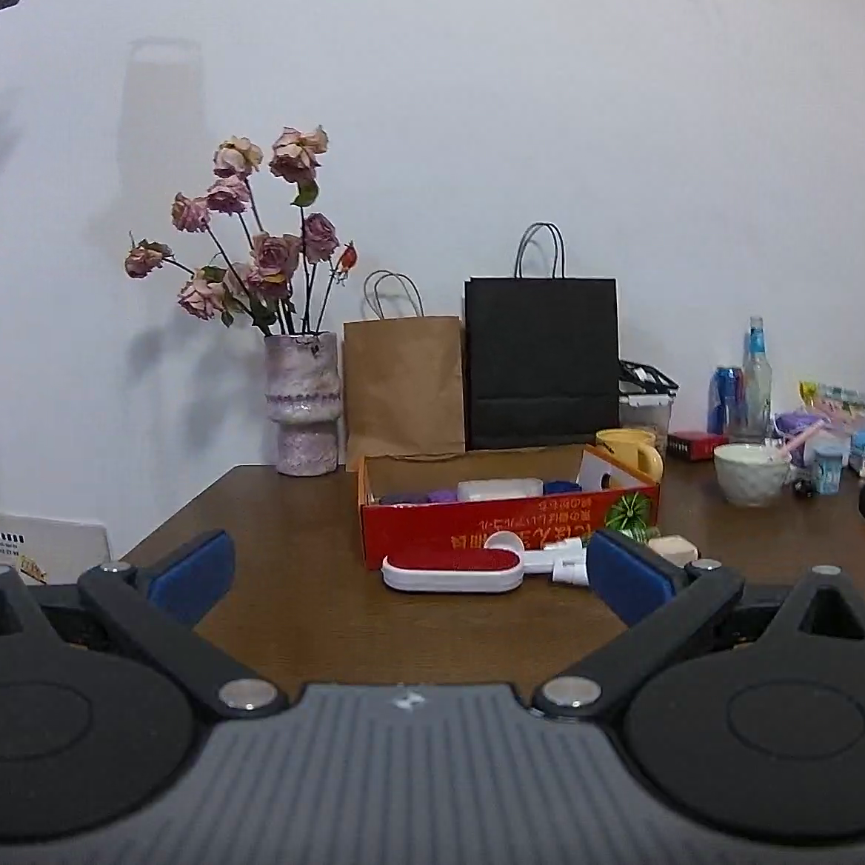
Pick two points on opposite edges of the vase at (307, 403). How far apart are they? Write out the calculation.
True size ≈ 12.6 cm
Endpoints: (267, 405), (341, 403)
Apparent size = √((341 − 267)² + (405 − 403)²) = 74 px
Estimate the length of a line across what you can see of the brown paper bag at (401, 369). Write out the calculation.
True size ≈ 21.0 cm
Endpoints: (344, 371), (461, 367)
Apparent size = √((461 − 344)² + (371 − 367)²) = 117 px
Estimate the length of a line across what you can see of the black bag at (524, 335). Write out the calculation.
True size ≈ 25.9 cm
Endpoints: (465, 338), (617, 332)
Apparent size = √((617 − 465)² + (338 − 332)²) = 152 px
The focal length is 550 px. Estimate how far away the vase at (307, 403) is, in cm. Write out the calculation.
Depth = focal length × true size / apparent size = 550 × 12.6 / 74 = 93.6 cm
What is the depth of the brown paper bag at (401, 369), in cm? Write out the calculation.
Depth = focal length × true size / apparent size = 550 × 21.0 / 117 = 98.7 cm
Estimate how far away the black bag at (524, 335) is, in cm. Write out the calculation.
Depth = focal length × true size / apparent size = 550 × 25.9 / 152 = 93.7 cm
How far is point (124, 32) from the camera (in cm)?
93.6
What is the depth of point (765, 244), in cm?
96.3
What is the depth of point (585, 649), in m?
0.384
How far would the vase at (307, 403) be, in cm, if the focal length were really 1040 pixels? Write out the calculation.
Depth = focal length × true size / apparent size = 1040 × 12.6 / 74 = 177.1 cm
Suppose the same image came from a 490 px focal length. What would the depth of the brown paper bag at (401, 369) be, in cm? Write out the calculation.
Depth = focal length × true size / apparent size = 490 × 21.0 / 117 = 87.9 cm
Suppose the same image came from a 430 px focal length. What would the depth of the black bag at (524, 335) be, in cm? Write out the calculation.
Depth = focal length × true size / apparent size = 430 × 25.9 / 152 = 73.3 cm
